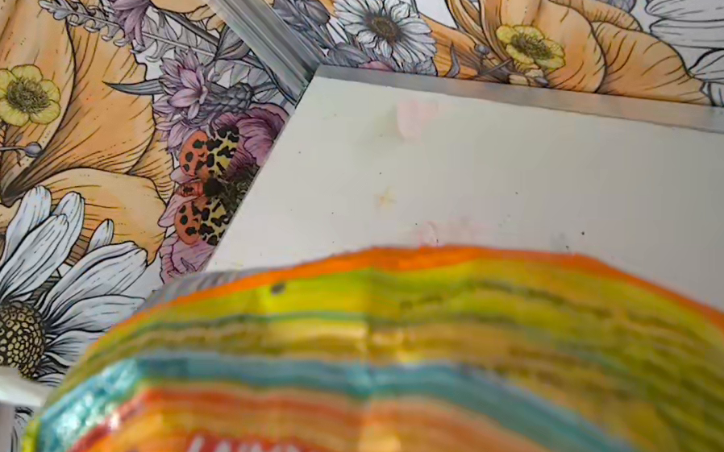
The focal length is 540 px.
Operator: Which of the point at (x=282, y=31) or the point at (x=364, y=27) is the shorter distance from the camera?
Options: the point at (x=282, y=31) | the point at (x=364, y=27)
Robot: the point at (x=364, y=27)
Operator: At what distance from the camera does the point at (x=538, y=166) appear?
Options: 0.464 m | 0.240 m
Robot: 0.464 m
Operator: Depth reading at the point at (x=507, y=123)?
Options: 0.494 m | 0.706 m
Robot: 0.494 m
